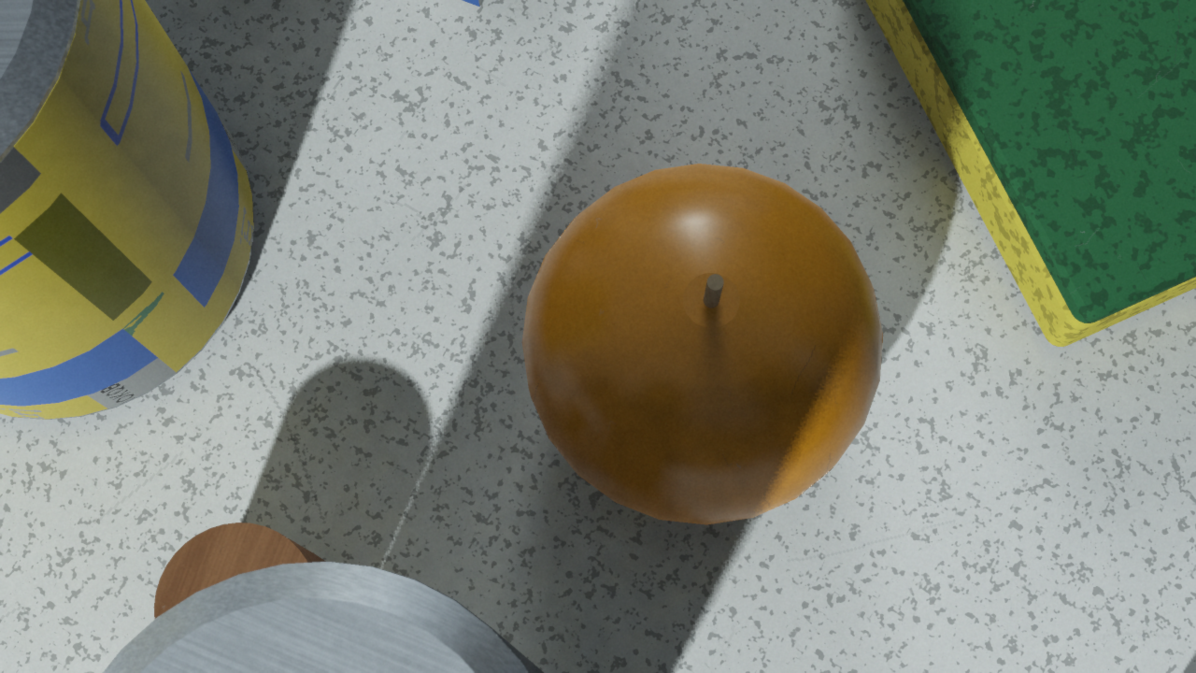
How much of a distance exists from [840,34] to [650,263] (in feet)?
0.31

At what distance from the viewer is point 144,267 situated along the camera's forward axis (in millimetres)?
254

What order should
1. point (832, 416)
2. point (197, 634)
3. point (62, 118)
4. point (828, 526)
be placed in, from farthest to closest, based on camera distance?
point (828, 526)
point (832, 416)
point (62, 118)
point (197, 634)

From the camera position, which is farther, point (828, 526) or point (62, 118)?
point (828, 526)

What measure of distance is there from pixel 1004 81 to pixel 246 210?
0.468 ft

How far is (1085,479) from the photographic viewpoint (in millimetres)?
294

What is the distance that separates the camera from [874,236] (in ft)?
1.00

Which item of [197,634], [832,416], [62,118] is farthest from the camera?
[832,416]

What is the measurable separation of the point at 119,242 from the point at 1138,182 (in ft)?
0.58

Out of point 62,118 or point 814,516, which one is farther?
point 814,516

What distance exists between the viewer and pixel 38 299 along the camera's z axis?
0.770ft

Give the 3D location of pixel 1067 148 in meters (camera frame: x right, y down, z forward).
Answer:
(0.085, -0.034, 0.283)

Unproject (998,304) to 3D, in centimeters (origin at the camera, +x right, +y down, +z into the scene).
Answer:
(7.7, -0.6, 30.2)

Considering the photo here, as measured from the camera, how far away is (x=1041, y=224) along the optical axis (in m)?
0.28

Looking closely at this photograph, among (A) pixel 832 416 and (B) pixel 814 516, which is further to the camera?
(B) pixel 814 516

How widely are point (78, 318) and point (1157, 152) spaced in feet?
0.62

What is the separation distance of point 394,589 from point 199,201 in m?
0.12

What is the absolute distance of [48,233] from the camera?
0.725ft

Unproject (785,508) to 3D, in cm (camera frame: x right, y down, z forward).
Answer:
(3.5, 3.2, 29.3)

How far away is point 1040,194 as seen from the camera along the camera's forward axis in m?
0.28

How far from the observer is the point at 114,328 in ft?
0.85

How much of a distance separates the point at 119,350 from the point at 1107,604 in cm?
18.2

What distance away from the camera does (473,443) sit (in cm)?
29.6
